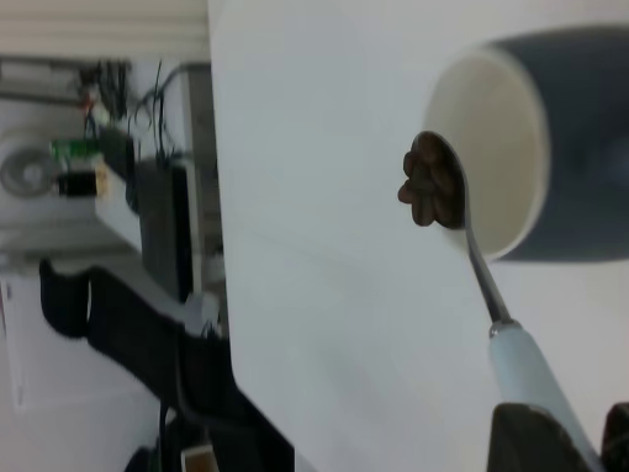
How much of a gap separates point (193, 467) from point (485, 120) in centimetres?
229.4

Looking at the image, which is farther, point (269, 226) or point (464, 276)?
point (269, 226)

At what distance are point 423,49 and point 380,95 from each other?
0.059m

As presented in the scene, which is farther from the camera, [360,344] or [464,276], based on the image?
[360,344]

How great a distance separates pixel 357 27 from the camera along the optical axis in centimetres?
52.9

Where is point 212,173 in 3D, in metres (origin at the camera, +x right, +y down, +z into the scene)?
(-0.179, -0.111, 1.319)

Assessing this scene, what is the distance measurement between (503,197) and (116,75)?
5.409 feet

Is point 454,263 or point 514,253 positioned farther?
point 454,263

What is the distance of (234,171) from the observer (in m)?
0.820

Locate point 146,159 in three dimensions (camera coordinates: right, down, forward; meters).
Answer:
(-0.353, -0.161, 1.566)

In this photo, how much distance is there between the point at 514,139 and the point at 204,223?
1.095 meters

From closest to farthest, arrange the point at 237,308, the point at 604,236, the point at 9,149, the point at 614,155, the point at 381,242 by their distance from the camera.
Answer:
1. the point at 614,155
2. the point at 604,236
3. the point at 381,242
4. the point at 237,308
5. the point at 9,149

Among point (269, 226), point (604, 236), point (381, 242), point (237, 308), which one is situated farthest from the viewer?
point (237, 308)

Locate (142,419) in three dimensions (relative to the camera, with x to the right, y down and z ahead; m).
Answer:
(-0.679, 0.727, 2.925)

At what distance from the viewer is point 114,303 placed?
7.578ft

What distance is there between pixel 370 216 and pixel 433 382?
0.127 metres

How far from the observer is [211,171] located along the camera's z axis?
131.7 cm

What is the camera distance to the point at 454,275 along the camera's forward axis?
0.454m

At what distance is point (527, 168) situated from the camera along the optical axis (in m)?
0.252

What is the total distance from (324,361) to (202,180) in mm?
721

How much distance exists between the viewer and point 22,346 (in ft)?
8.780

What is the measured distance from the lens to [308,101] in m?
0.618

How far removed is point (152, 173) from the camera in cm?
141.8
